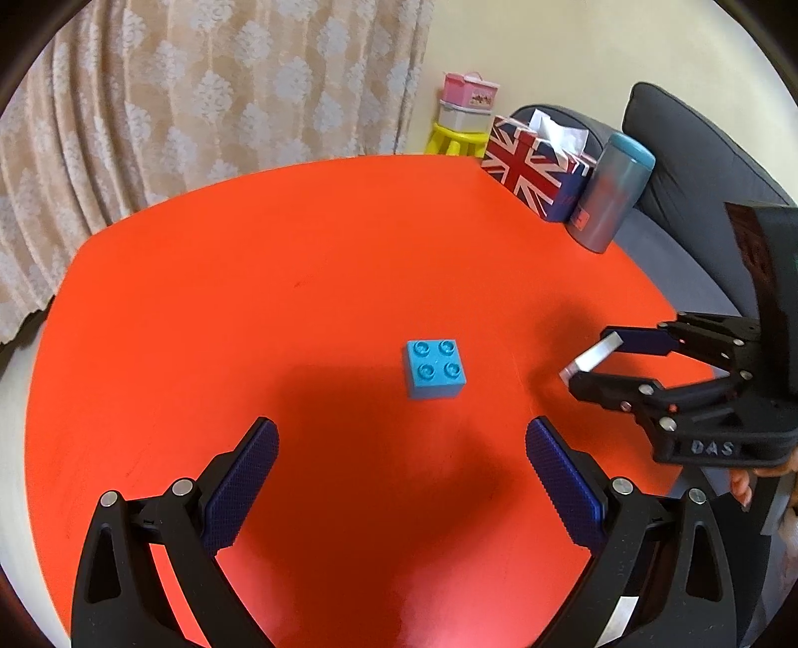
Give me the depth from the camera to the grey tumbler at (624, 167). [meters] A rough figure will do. Looks like 0.24 m.
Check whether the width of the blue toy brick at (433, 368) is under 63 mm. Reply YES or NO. YES
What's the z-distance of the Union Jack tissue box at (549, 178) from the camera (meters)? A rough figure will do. It's 0.32 m away.
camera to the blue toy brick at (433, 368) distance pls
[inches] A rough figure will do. 7 in, roughly.
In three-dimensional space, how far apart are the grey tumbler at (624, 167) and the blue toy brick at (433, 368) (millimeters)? They're about 322 mm apart.
